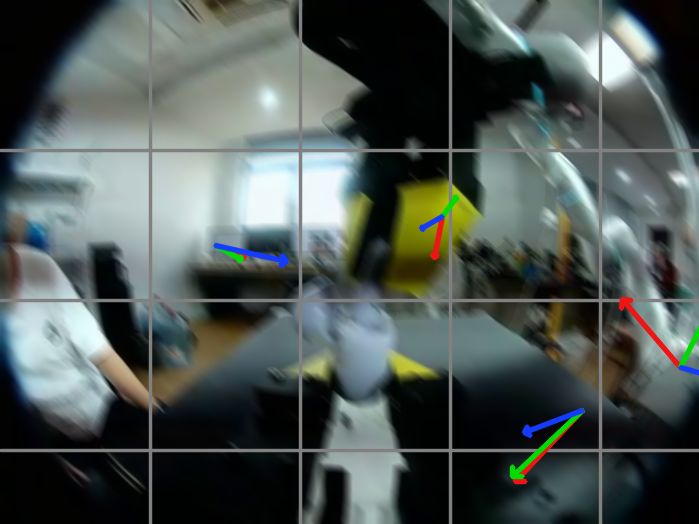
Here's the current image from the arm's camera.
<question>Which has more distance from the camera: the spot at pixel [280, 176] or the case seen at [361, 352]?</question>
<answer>the spot at pixel [280, 176]</answer>
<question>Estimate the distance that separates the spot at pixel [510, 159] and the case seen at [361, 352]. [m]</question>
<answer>3.64m</answer>
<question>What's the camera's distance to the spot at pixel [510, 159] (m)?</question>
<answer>2.53m</answer>
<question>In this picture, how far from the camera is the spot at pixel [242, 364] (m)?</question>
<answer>0.36m</answer>
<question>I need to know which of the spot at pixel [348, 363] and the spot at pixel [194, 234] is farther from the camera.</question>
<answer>the spot at pixel [194, 234]</answer>
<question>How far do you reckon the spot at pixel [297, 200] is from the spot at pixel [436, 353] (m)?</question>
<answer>2.90m</answer>
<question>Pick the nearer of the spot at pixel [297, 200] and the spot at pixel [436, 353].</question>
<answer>the spot at pixel [436, 353]</answer>
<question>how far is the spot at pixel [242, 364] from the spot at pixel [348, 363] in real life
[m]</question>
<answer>0.37m</answer>
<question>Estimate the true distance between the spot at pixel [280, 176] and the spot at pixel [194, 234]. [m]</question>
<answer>1.42m</answer>
